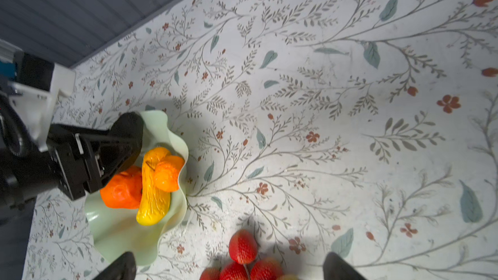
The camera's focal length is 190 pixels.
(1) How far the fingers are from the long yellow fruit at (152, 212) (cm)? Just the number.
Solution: 23.6
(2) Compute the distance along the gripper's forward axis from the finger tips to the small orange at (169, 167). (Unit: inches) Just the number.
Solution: 6.9
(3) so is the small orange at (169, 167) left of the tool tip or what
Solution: yes
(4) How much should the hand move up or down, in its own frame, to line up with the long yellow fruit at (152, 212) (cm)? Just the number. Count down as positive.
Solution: 12.0
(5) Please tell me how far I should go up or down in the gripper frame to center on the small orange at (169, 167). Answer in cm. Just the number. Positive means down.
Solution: 5.0
